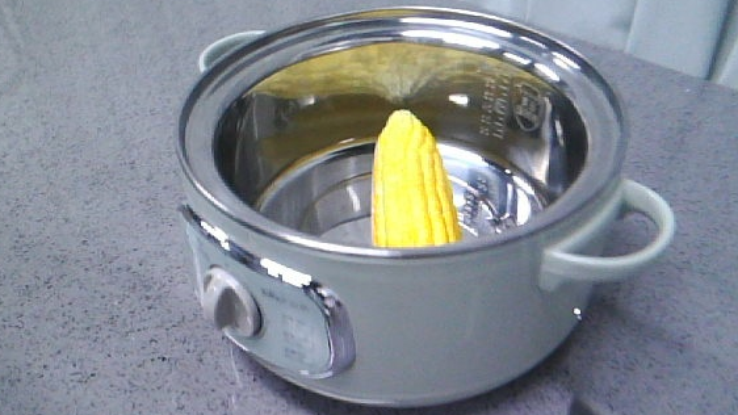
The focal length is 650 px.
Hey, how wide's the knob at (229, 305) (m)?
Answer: 0.038 metres.
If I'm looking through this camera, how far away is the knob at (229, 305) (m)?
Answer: 0.322 metres.
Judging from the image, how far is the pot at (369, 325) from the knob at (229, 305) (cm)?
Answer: 7.4 centimetres.
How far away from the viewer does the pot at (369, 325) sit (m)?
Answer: 0.300 metres.
